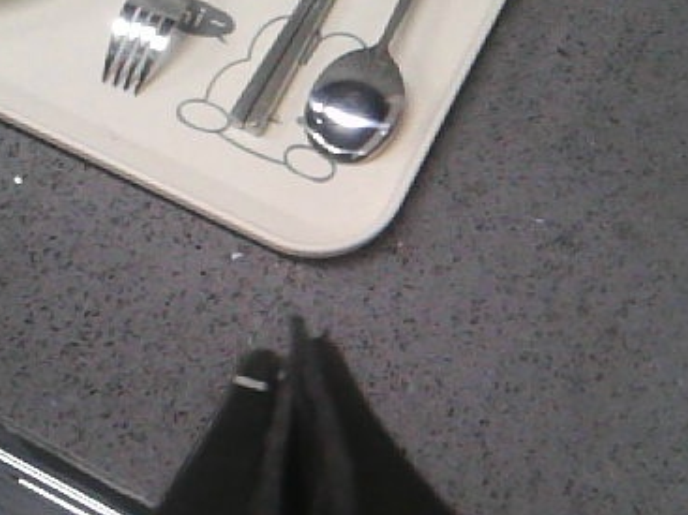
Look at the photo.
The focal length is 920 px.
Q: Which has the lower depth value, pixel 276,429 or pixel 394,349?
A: pixel 276,429
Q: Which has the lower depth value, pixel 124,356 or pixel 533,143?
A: pixel 124,356
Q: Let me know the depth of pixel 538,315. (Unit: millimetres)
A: 332 mm
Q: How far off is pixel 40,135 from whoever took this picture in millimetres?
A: 345 mm
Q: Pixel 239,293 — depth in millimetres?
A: 327 mm
